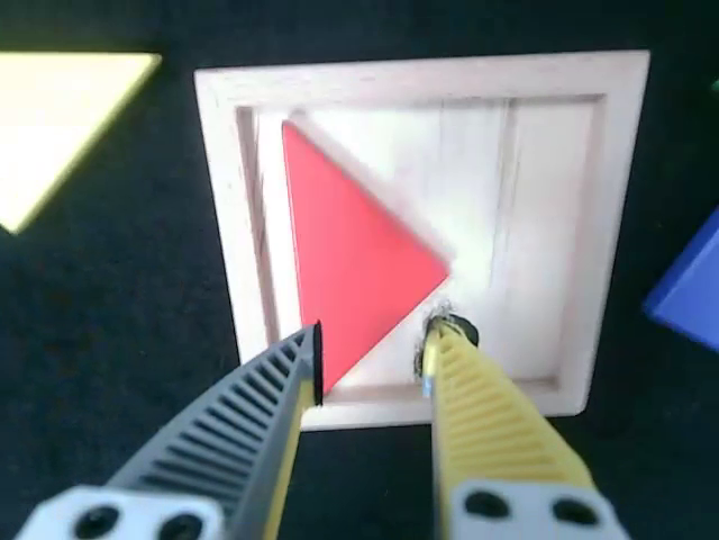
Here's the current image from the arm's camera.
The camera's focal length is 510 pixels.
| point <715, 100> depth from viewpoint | 14 cm |
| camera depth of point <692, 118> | 14 cm |
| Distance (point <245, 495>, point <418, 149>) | 10 cm |
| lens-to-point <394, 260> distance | 16 cm |
